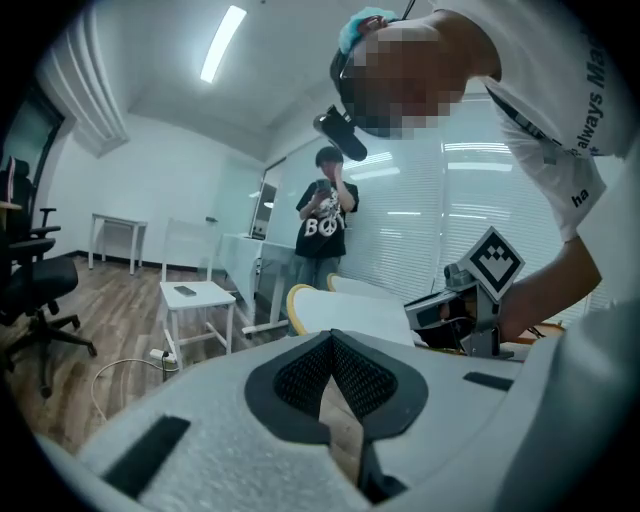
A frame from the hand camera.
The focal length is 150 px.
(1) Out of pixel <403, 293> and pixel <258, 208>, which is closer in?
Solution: Pixel <403, 293>.
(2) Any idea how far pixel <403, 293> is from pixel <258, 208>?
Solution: 2850 millimeters.
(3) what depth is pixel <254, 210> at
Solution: 2739 millimeters.
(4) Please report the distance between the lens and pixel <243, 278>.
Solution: 987 millimeters.
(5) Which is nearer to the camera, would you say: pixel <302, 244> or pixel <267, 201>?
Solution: Pixel <302, 244>.
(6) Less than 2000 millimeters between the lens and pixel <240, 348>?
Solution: Yes.
